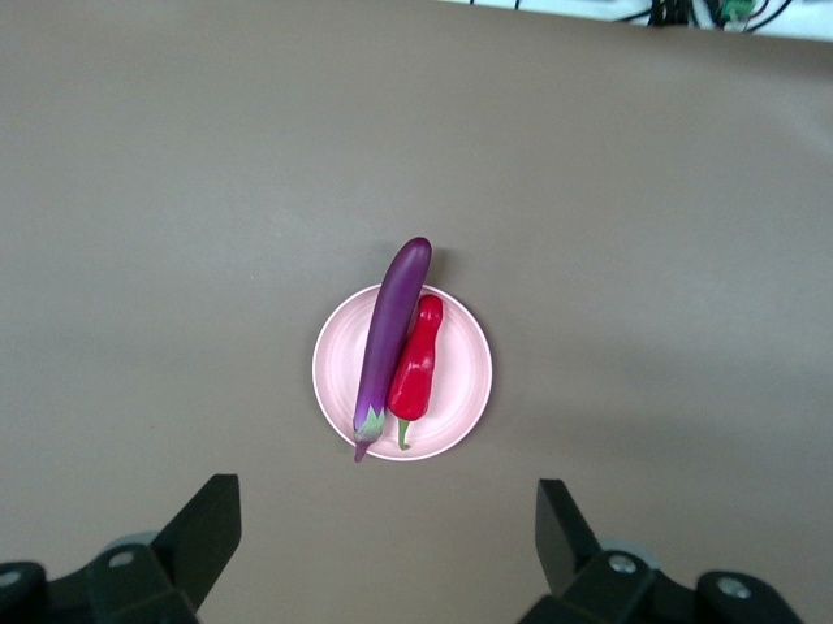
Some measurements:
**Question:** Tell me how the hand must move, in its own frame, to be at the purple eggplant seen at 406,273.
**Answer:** 0.4 centimetres left, 7.6 centimetres up, 35.1 centimetres forward

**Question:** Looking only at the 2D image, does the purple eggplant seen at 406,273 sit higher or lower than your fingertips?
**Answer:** higher

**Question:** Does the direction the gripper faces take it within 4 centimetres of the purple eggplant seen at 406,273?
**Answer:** no

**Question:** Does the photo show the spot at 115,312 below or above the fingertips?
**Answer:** above

